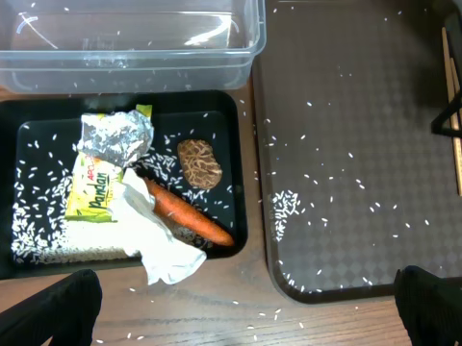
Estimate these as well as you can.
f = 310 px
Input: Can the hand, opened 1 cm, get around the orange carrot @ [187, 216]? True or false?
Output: false
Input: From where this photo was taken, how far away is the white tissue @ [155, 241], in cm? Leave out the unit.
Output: 29.1
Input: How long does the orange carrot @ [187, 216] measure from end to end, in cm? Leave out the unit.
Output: 10.4
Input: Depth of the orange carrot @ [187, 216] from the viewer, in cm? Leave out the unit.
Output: 34.0
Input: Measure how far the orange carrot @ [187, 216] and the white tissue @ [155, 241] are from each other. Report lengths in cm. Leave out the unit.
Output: 5.5
